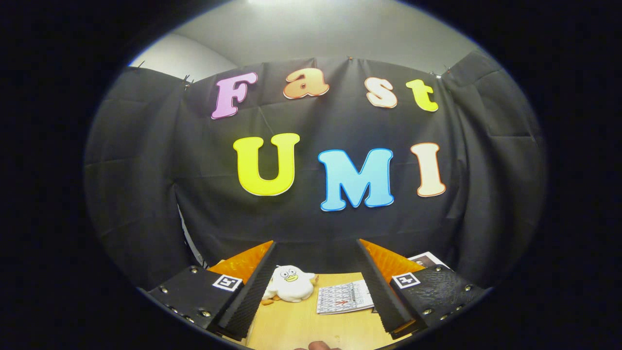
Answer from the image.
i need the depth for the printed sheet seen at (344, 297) 40.9 centimetres.
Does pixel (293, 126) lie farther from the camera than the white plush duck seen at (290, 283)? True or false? True.
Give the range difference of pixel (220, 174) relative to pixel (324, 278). 12.1 centimetres.
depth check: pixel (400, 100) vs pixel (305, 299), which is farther Pixel (400, 100).
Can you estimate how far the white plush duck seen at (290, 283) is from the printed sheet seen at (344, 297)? 19.9 centimetres.
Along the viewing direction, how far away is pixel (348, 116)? 68.7 centimetres.
